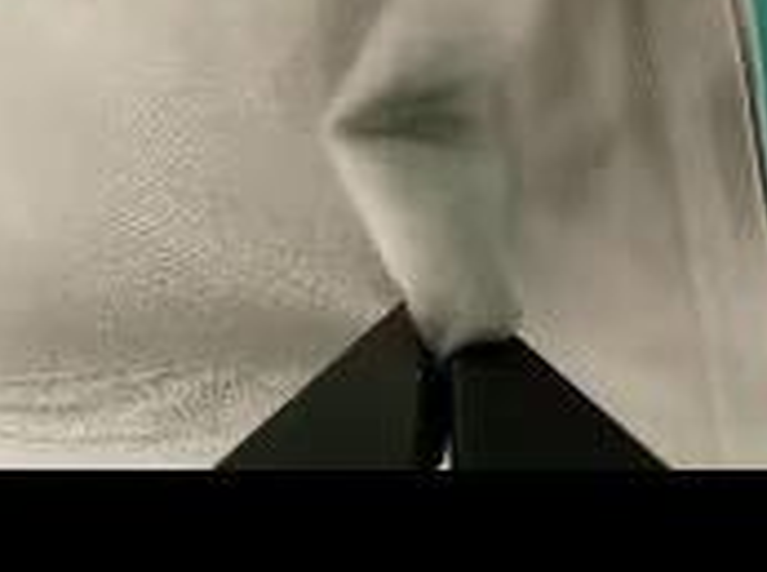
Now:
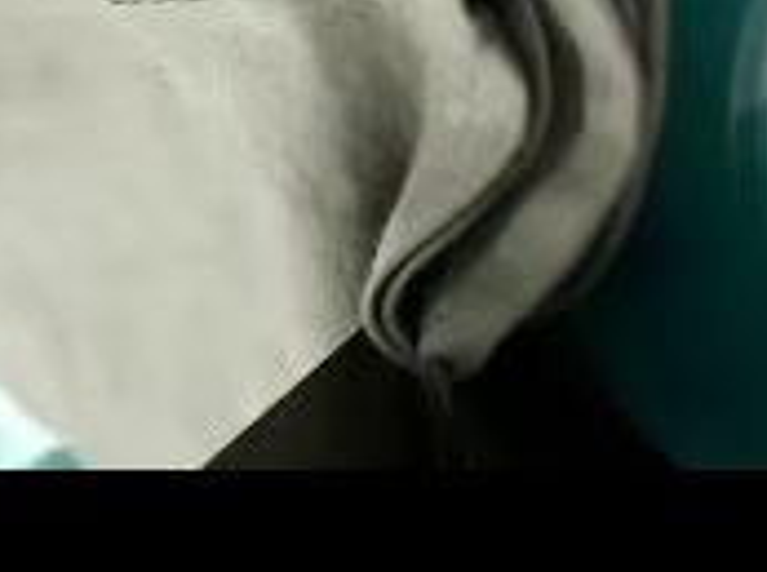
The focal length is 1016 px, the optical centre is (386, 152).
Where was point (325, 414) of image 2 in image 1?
on the gripper
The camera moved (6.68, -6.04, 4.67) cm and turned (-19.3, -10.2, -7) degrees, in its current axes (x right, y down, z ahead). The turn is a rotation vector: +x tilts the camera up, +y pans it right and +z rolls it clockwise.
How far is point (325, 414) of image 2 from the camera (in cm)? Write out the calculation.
Match in image 1: it moves with the camera, so can't triangulate
Depth by eye ≈ 14.1 cm
